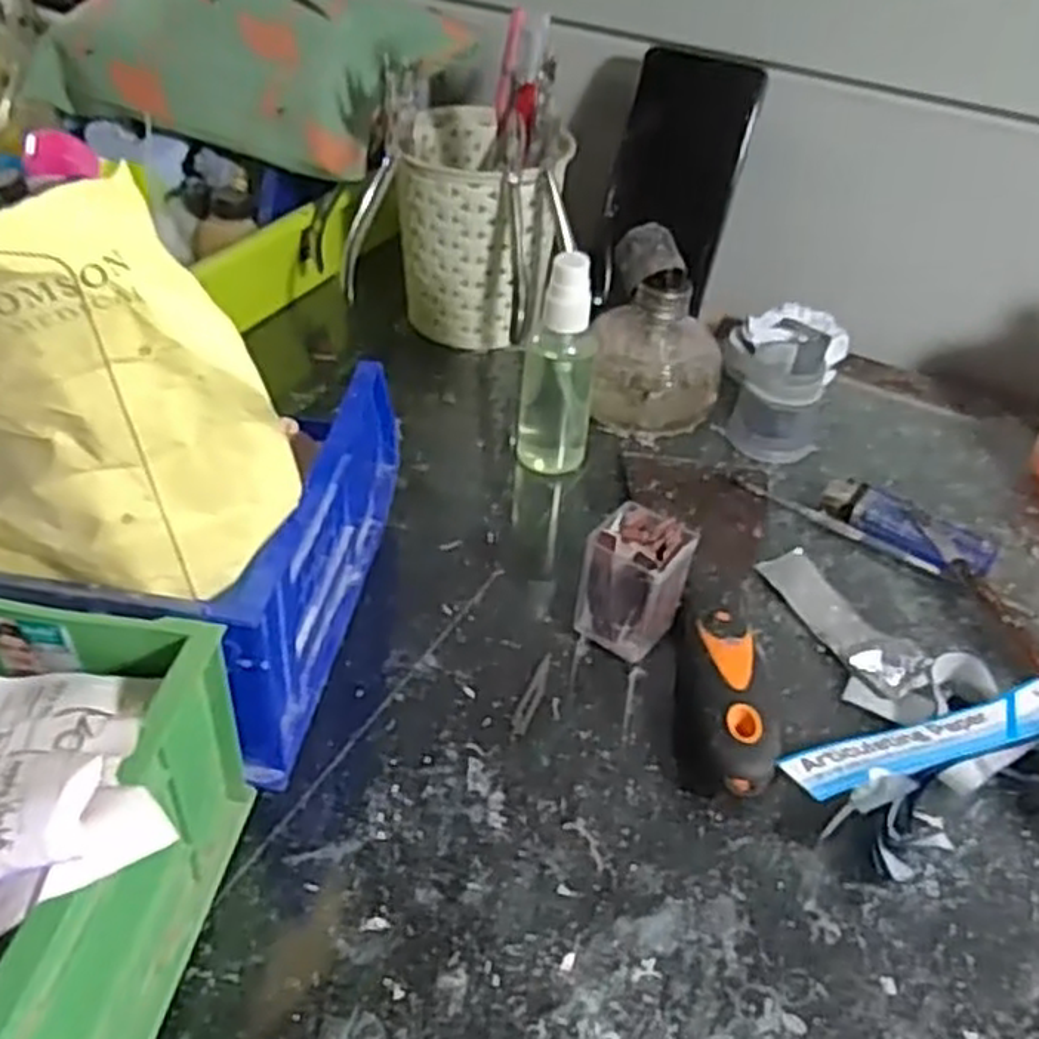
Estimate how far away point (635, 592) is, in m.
0.379
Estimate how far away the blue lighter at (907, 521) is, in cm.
46.6
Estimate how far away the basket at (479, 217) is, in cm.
57.6
